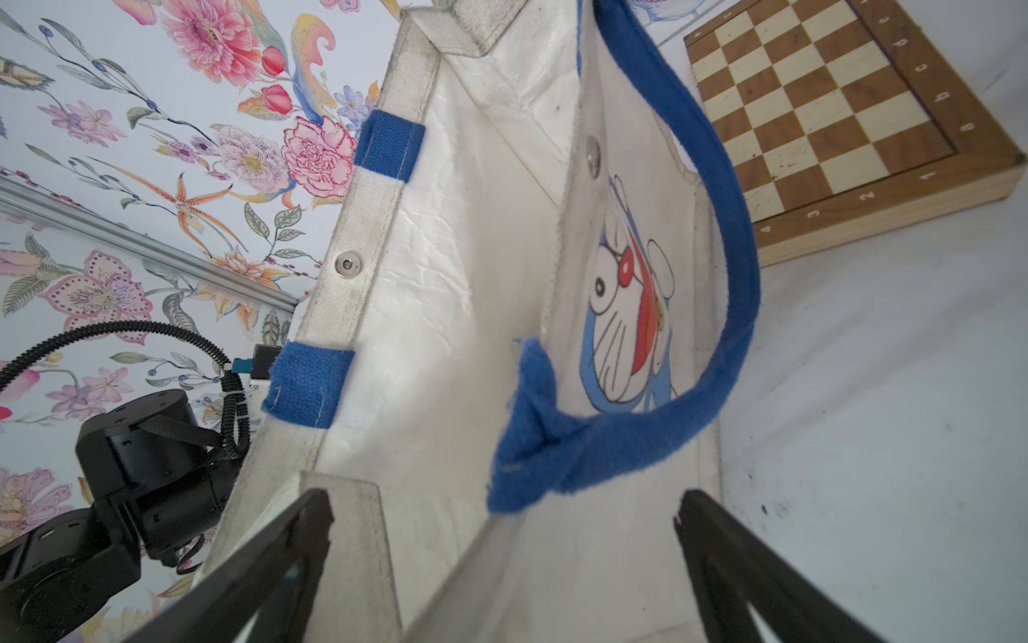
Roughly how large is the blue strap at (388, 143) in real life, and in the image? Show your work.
Physical size ≈ 3.6 cm
Edges: (378, 173), (397, 117)
Size in the image = √((397 − 378)² + (173 − 117)²) = 59 px
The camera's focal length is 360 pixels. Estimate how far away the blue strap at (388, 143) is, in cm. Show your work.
Distance = focal length × physical size ÷ size in the image = 360 × 3.6 ÷ 59 = 22.0 cm
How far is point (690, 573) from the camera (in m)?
0.092
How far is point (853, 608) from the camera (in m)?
0.186
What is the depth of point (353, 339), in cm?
21.1
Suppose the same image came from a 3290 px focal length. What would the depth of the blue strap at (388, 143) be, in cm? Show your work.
Distance = focal length × physical size ÷ size in the image = 3290 × 3.6 ÷ 59 = 200.7 cm
